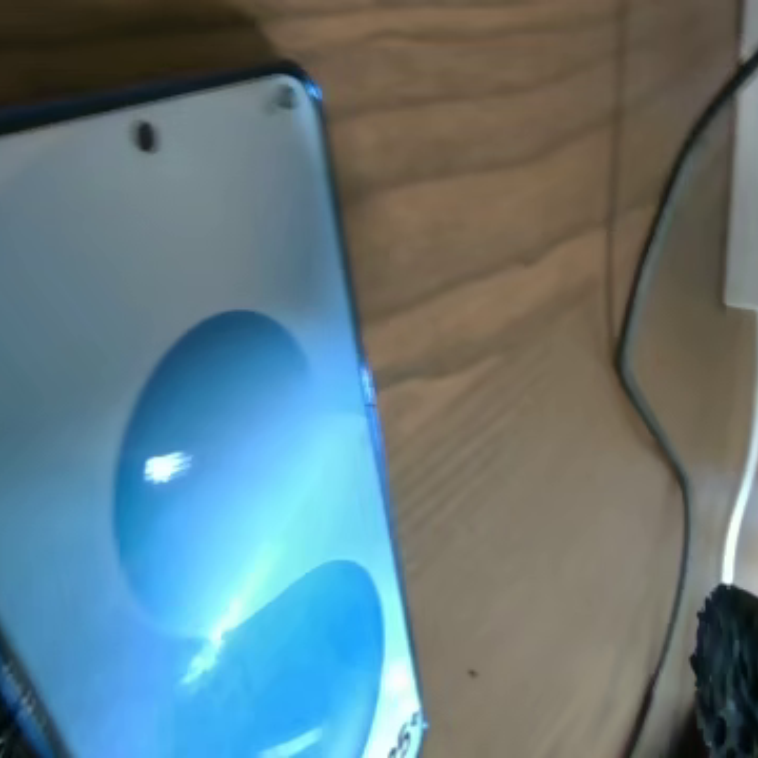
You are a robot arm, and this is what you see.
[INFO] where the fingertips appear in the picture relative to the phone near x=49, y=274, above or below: Below.
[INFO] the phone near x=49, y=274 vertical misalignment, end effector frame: Up: 1.9 inches.
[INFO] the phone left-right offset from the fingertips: Left: 1.5 inches.
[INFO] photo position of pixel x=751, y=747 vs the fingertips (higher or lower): Lower.
